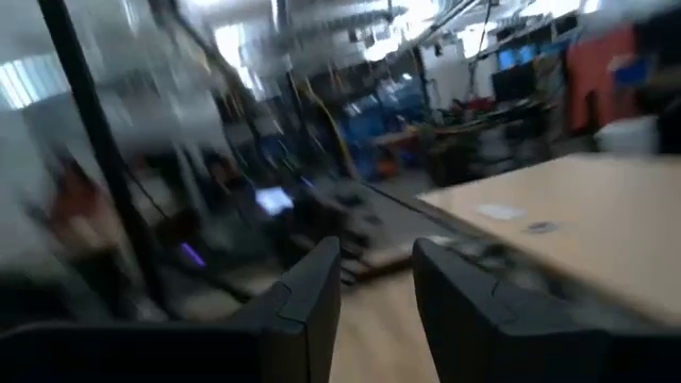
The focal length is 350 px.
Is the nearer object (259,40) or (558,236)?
(558,236)

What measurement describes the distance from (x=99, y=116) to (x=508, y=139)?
4620 millimetres

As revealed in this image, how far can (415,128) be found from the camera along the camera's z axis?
188.76 inches

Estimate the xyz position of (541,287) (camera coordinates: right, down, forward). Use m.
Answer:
(0.389, 0.186, 0.672)

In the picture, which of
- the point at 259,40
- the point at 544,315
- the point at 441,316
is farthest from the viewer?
the point at 259,40

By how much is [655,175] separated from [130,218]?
4.629ft

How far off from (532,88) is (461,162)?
1221 mm

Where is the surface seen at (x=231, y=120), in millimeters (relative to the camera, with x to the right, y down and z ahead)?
(-1340, -867, 4113)

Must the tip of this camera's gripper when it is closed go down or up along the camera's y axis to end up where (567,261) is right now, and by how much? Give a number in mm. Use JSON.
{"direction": "down", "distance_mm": 118}

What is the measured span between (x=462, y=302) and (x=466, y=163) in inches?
189.83

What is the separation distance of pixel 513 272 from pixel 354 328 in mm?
366

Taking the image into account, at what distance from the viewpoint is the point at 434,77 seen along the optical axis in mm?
4725

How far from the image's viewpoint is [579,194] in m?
1.03

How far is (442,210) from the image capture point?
48.32 inches

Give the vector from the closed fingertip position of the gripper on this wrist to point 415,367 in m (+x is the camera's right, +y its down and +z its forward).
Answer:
(0.103, 0.255, 0.427)

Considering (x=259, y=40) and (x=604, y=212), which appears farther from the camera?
(x=259, y=40)

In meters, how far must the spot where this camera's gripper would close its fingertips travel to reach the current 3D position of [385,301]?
0.68

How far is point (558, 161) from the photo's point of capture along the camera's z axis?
146.8cm

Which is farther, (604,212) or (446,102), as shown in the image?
(446,102)

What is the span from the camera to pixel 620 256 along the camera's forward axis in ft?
2.14

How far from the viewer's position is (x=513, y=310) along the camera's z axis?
63mm

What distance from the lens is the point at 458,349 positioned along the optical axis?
0.244 feet

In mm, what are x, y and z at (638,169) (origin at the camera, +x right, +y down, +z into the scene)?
(951, -75, 1094)

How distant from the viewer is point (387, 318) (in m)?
0.69

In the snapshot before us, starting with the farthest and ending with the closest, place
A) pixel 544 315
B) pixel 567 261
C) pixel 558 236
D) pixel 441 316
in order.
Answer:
pixel 558 236 > pixel 567 261 > pixel 441 316 > pixel 544 315

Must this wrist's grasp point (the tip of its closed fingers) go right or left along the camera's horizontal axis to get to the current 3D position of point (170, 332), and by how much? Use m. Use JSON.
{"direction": "left", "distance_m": 0.028}

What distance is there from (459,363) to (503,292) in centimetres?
1.9
